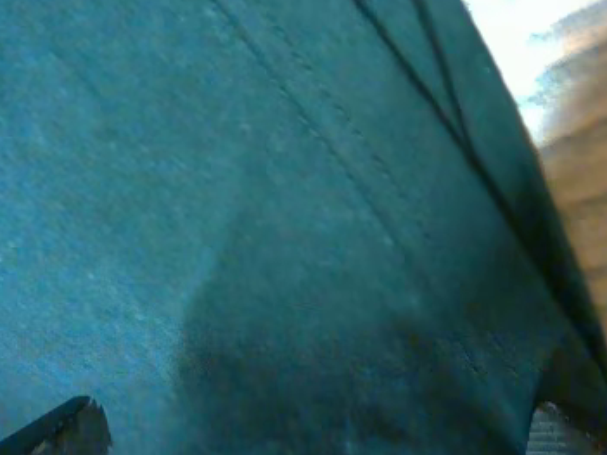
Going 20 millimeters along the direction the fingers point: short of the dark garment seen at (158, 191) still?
Yes.

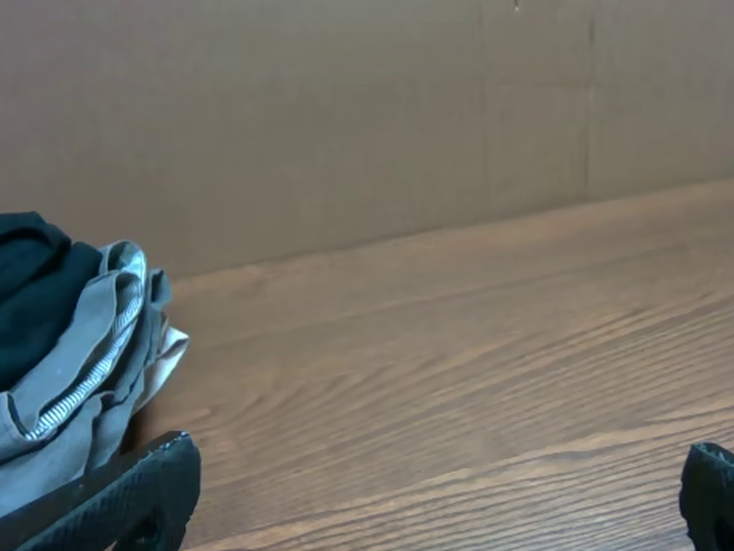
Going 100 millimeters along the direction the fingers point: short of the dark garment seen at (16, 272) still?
Yes.

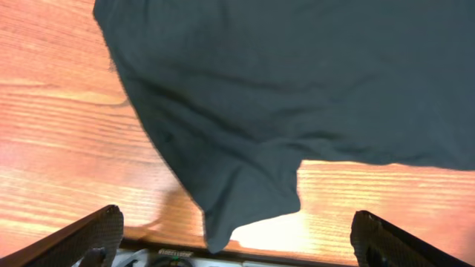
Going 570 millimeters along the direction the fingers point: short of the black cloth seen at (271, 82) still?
No.

